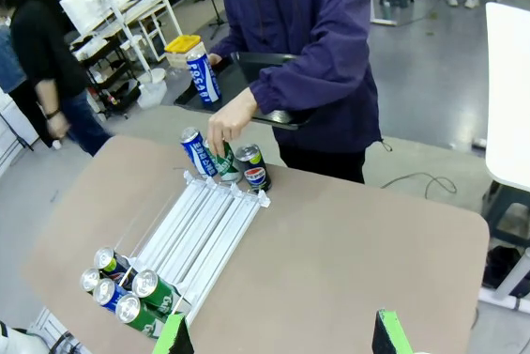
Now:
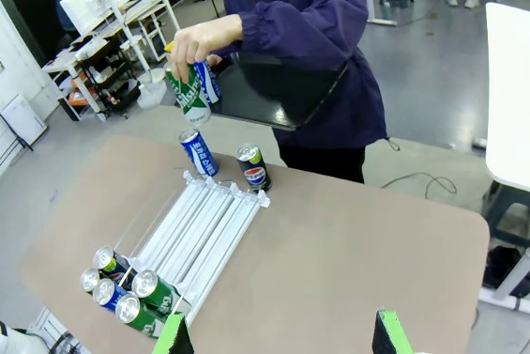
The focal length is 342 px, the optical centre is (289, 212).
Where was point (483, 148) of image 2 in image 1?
[483, 148]
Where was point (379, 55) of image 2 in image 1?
[379, 55]
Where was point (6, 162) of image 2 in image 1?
[6, 163]
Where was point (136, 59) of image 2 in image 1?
[136, 59]
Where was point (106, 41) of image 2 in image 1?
[106, 41]
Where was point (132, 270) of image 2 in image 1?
[133, 270]
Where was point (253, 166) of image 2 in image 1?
[253, 166]
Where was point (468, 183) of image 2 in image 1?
[468, 183]
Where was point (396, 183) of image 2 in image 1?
[396, 183]
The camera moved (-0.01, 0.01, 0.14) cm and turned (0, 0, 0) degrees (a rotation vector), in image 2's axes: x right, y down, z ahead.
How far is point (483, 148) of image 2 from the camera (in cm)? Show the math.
Match in image 1: (483, 148)
Lens distortion: too large to triangulate
Depth by eye: about 179.9 cm
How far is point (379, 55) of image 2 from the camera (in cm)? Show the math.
Match in image 1: (379, 55)
Lens distortion: too large to triangulate
Depth by eye: about 254.1 cm
